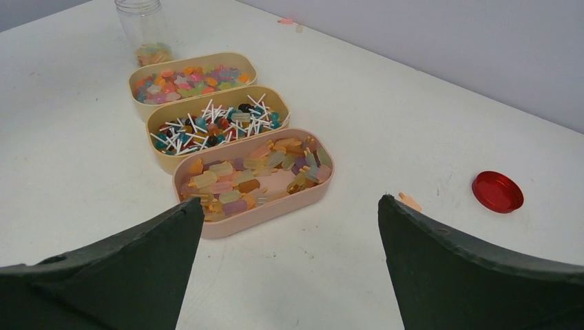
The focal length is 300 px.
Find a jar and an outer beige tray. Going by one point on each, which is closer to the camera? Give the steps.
Jar: pixel (140, 14), depth ≈ 43.8 cm
Outer beige tray: pixel (234, 60), depth ≈ 51.1 cm
Comparison: 43.8 < 51.1
Closer to the camera: jar
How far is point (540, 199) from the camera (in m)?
0.421
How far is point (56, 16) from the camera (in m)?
0.611
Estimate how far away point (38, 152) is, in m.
0.394
